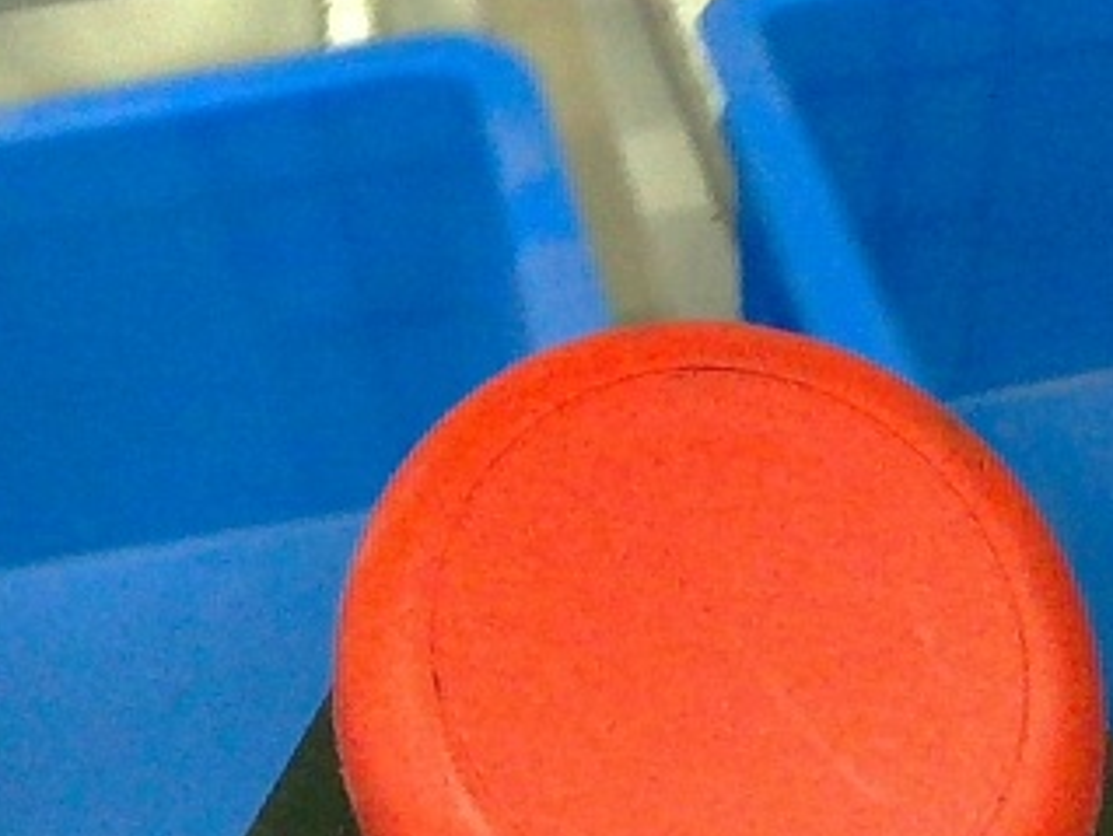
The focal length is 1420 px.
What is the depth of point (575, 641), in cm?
6.3
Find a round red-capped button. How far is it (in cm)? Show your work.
Location: (715, 697)
Opposite edges: (337, 704), (1100, 704)
Span in pixels = 1100 - 337 = 763 px
Actual span: about 3.5 cm
Distance = focal length * actual span / span in pixels = 1420 * 3.5 / 763 = 6.5 cm
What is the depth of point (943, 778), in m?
0.06
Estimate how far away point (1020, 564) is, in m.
0.07
